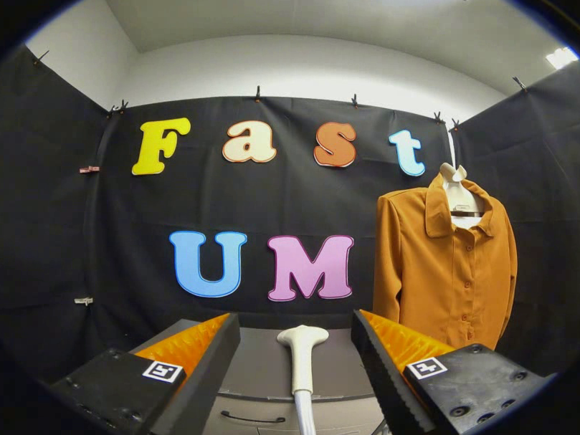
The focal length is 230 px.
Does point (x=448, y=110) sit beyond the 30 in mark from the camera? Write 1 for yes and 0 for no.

1

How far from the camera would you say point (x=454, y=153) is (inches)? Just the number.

45.3

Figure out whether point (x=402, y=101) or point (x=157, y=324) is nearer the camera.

point (x=157, y=324)

